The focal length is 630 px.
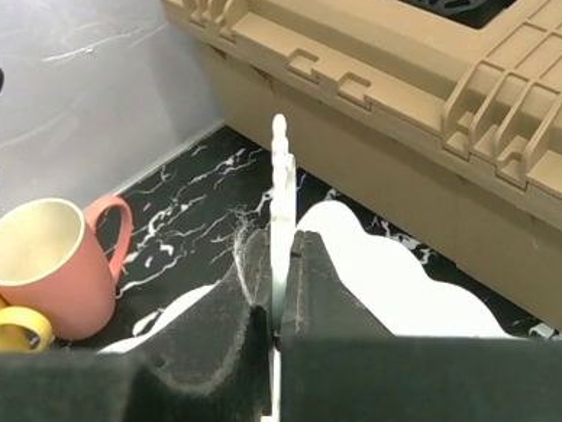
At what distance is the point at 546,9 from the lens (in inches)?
15.10

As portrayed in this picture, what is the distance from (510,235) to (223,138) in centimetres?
35.2

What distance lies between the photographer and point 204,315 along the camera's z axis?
94 millimetres

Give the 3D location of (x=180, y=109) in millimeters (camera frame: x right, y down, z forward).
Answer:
(-113, -115, 713)

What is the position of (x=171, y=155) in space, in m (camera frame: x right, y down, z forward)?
(-0.116, -0.060, 0.679)

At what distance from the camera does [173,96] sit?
69.8 cm

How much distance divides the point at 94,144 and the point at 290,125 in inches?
8.94

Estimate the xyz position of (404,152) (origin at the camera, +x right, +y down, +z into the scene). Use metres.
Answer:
(0.091, -0.043, 0.453)

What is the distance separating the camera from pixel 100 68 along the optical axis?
2.042ft

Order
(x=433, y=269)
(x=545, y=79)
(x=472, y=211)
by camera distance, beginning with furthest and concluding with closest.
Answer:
(x=433, y=269), (x=472, y=211), (x=545, y=79)

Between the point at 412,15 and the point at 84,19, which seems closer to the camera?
the point at 412,15

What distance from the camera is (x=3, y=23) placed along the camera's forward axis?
0.541 m

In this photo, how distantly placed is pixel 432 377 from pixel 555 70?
0.359 meters

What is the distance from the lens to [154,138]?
71.2 centimetres

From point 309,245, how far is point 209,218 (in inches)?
19.10

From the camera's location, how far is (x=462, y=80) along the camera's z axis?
358mm

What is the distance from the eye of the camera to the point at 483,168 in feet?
1.205

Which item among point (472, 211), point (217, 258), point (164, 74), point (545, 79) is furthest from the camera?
point (164, 74)

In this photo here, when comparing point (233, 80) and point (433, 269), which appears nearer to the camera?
point (433, 269)

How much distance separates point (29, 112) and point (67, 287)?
20.5 cm

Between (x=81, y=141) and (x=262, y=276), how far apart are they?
0.583 metres

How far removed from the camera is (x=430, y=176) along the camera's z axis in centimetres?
44.8

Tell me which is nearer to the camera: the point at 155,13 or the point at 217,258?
the point at 217,258
